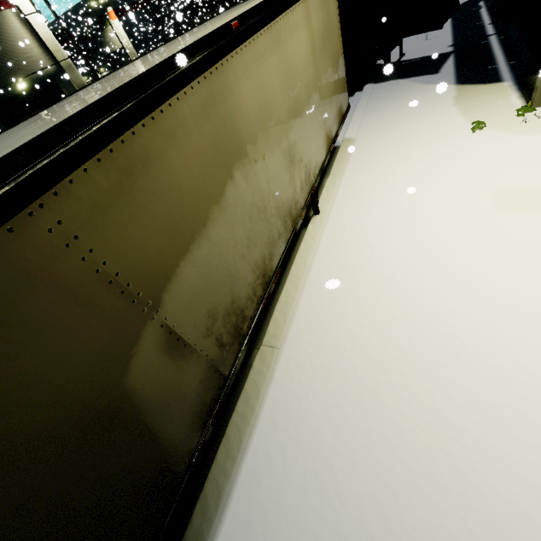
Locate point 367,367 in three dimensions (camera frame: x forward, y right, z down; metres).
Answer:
(3.79, 1.34, 1.34)

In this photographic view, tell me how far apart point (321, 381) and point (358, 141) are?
7.03 meters

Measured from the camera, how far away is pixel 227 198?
2.98 m

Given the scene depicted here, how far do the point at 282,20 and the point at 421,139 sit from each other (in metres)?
4.88

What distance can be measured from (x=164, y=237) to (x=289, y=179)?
2673 millimetres

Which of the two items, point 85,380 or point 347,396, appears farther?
point 347,396

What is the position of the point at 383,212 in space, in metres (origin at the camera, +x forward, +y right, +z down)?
(5.70, 2.36, -1.22)

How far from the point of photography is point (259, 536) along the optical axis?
2985 mm

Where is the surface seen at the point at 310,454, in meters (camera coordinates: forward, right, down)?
(3.33, 0.48, 2.24)

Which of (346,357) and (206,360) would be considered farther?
(346,357)

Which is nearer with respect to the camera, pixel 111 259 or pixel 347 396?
pixel 111 259

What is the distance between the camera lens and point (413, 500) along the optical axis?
2793mm

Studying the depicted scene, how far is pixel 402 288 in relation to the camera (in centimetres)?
439

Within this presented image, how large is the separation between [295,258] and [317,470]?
3509 millimetres

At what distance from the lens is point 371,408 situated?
11.3 feet

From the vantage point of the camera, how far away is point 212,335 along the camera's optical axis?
291 cm

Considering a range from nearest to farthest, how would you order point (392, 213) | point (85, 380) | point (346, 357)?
point (85, 380) < point (346, 357) < point (392, 213)

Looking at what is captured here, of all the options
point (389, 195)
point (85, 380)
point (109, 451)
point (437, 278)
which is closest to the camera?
point (85, 380)

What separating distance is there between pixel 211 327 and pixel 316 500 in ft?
7.44

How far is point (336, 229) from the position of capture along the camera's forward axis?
583cm

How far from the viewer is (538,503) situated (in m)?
2.52

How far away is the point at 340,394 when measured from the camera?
3.67 m

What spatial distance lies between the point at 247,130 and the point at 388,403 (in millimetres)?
3748
